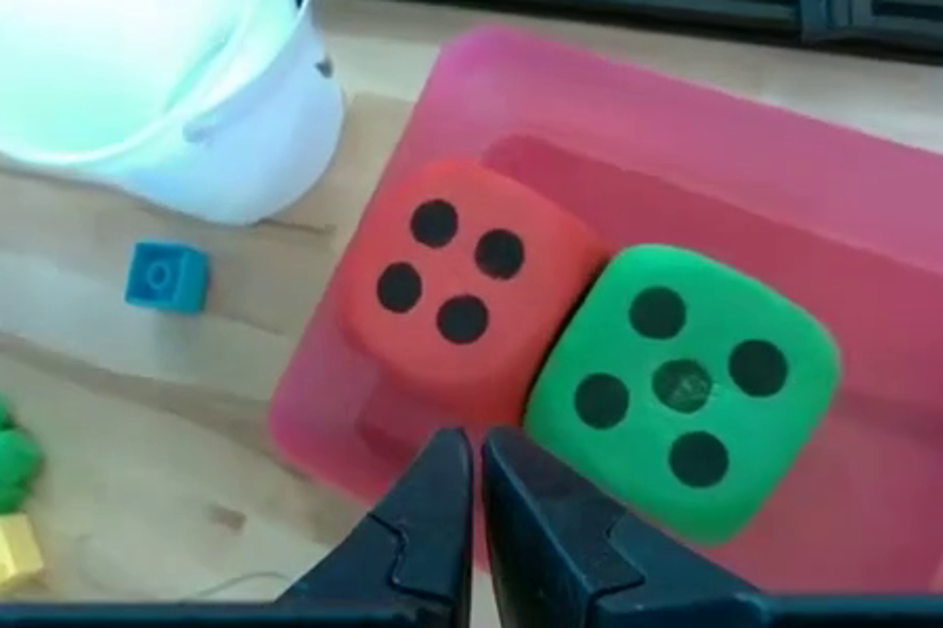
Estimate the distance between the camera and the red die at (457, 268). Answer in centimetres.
23 cm
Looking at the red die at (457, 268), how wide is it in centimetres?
8 cm
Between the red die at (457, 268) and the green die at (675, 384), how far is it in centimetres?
8 cm
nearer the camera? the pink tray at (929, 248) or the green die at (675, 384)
The green die
